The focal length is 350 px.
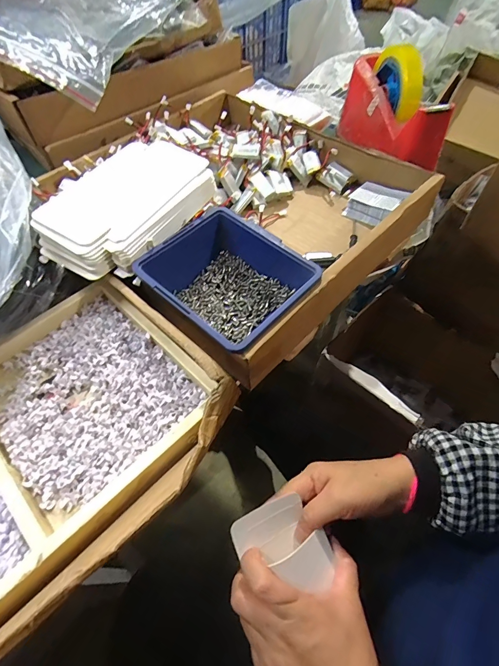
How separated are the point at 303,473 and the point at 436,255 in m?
0.656

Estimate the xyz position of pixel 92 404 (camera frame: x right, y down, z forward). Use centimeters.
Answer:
(-13.7, 6.2, 30.3)

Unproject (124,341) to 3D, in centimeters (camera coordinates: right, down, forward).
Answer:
(-12.0, 0.8, 33.2)

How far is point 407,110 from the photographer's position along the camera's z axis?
1.443 feet

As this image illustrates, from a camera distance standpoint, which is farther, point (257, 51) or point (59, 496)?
point (257, 51)

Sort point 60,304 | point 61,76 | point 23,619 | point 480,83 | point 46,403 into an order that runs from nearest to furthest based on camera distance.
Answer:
point 23,619 → point 46,403 → point 60,304 → point 61,76 → point 480,83

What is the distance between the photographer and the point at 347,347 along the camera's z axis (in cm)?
107.2

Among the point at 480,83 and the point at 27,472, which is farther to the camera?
the point at 480,83

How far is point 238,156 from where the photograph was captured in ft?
1.509

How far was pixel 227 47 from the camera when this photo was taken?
0.574 metres

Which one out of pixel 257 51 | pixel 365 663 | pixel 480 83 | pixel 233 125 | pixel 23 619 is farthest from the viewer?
pixel 257 51

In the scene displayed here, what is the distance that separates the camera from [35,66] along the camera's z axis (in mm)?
387

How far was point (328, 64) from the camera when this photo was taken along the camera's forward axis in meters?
1.167

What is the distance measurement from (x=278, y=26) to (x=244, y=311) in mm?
1666

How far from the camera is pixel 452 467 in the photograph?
0.294 metres

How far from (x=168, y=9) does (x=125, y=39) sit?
94mm

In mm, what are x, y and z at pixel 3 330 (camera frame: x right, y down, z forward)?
(-223, -2, 314)

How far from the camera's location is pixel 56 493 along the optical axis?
26.1cm

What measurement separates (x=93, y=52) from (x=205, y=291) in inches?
11.99

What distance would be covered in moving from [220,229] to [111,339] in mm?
163

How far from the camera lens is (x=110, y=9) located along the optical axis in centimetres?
42.9

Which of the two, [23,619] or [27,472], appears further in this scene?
[27,472]

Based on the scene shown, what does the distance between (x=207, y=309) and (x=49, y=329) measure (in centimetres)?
16.0
